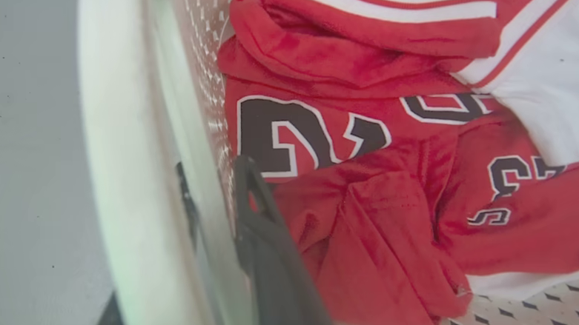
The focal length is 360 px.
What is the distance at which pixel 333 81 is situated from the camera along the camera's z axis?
212mm

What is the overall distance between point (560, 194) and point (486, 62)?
3.34 inches

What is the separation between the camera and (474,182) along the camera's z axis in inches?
8.96

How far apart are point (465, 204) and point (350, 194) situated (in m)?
0.065

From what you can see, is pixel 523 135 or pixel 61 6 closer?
pixel 523 135

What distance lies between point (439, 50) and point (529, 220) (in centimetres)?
11.0

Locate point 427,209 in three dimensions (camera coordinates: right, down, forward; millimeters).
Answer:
(77, 27, 223)

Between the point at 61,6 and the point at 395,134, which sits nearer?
the point at 395,134

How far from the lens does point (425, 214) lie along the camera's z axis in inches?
8.76

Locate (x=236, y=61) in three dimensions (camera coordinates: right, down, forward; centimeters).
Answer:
(-3.1, -6.0, 20.9)

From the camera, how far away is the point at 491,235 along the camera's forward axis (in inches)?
8.99

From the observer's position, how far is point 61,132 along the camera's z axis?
1.242 feet

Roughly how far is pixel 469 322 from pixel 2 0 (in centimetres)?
53.8

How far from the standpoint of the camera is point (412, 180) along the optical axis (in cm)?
22.3

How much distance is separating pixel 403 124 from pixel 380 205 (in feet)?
0.160

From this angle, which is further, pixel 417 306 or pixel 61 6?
pixel 61 6

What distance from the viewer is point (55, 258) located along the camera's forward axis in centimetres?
38.0

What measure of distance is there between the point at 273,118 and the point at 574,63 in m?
0.170

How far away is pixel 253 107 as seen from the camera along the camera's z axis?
0.694 ft

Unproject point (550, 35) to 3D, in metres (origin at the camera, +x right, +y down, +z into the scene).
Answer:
(0.143, -0.070, 0.218)

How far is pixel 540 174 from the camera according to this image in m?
0.227
